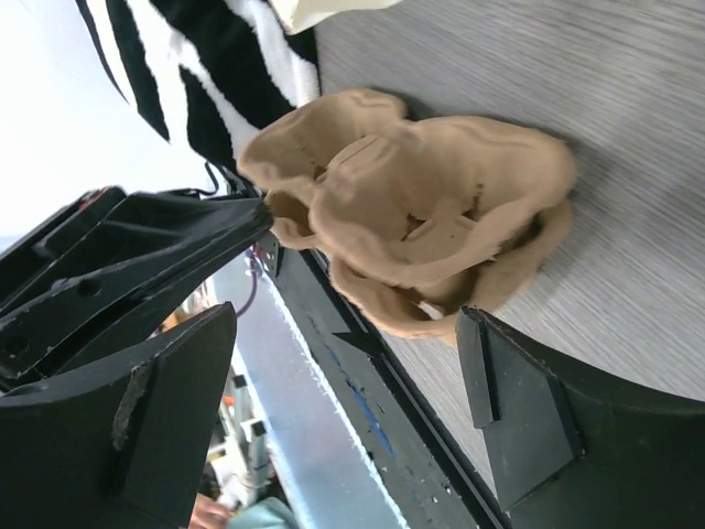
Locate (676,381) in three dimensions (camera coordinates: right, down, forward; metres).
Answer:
(0.130, 0.048, 0.173)

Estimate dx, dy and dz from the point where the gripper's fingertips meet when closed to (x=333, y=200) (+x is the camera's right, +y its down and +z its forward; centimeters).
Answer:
(-0.7, -4.8, 5.5)

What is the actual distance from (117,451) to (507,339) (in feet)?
0.292

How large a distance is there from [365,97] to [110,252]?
0.178 metres

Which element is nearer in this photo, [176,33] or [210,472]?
[176,33]

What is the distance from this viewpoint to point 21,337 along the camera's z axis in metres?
0.166

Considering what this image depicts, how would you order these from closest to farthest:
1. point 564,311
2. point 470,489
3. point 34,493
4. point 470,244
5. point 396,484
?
1. point 34,493
2. point 470,244
3. point 564,311
4. point 470,489
5. point 396,484

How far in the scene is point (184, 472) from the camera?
0.108 meters

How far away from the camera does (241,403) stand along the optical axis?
3.122 feet

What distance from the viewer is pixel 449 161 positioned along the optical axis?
0.740 ft

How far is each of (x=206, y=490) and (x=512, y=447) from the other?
113.4 cm

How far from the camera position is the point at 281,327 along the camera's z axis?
61.2 centimetres

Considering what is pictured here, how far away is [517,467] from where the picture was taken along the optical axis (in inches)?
3.97

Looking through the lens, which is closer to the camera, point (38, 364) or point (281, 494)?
point (38, 364)

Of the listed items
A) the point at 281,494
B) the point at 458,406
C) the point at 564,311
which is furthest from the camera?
the point at 281,494

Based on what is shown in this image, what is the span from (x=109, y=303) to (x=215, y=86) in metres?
0.241

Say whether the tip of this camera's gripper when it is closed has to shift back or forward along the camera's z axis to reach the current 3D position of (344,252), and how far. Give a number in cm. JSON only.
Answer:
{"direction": "forward", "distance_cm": 3.5}

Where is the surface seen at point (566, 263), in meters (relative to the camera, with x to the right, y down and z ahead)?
(0.101, 0.000, 0.204)

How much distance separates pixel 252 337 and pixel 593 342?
65.8cm

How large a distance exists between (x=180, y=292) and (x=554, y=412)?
0.168 m

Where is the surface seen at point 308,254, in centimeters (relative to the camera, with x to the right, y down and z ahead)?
(-5.2, -1.1, 49.4)

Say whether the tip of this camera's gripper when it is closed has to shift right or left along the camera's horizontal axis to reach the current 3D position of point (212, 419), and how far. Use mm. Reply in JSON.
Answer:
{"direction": "left", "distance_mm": 40}

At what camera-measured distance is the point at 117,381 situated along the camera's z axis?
7.9cm

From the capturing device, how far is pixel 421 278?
6.62 inches

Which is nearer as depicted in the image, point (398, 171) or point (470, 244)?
point (470, 244)

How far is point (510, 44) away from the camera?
20.3 cm

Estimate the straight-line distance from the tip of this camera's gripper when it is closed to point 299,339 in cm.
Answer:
42.1
